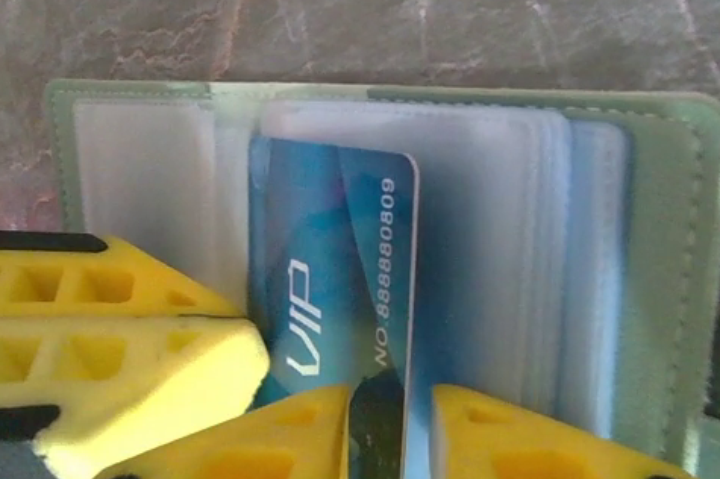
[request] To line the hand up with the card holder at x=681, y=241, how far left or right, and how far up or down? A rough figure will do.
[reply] 38 mm right, 32 mm up
